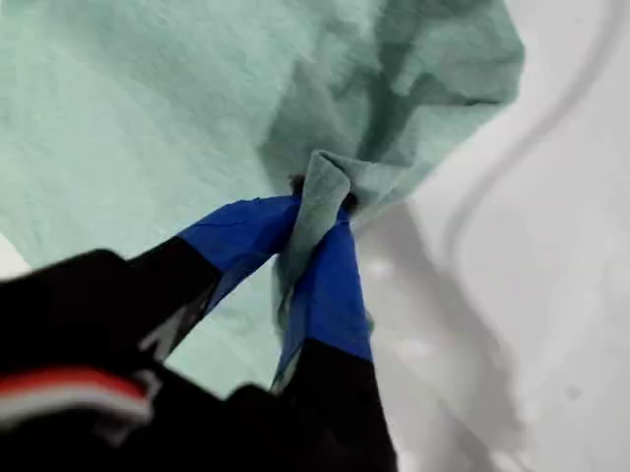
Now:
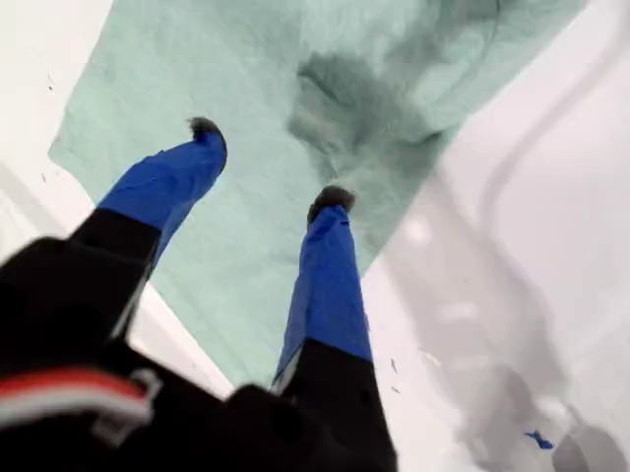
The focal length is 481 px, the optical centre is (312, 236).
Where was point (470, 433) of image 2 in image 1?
out of view
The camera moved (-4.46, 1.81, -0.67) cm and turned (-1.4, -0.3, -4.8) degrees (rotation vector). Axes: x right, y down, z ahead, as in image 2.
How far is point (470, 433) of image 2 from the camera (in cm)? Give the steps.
Match in image 1: out of view, so can't triangulate
Estimated depth: about 29.8 cm
